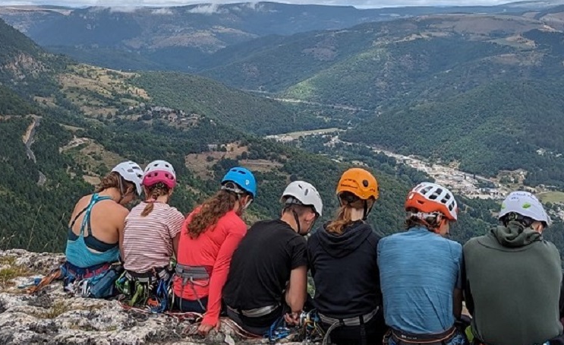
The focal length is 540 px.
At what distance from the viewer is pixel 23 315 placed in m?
8.46

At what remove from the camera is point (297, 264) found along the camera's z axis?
25.7ft

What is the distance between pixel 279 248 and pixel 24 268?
6.53m

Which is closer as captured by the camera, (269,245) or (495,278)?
(495,278)

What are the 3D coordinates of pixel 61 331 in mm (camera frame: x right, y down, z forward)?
(-3062, 2206, 7880)

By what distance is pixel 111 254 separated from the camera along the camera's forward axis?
9.82m

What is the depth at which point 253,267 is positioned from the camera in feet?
25.9

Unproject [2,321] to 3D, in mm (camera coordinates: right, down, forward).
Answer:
(-4023, 2135, 8221)

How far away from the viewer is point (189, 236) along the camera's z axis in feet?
27.8

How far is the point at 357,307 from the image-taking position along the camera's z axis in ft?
24.4

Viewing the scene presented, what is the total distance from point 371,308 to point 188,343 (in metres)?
2.57

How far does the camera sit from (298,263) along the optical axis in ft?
25.6

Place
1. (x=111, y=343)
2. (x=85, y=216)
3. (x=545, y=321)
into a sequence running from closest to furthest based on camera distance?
(x=545, y=321) → (x=111, y=343) → (x=85, y=216)

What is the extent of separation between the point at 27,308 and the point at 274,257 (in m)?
4.13

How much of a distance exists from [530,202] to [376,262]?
2187 mm

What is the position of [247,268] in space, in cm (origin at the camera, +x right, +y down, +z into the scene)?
(-48, 138, 792)

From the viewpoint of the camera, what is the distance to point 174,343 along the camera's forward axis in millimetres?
7727

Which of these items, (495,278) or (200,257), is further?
(200,257)

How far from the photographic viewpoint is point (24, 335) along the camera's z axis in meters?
7.71

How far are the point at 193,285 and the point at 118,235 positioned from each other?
6.22 feet

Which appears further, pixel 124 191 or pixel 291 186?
pixel 124 191

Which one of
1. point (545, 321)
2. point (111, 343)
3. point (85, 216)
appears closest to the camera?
point (545, 321)

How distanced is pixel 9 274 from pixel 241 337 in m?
5.60
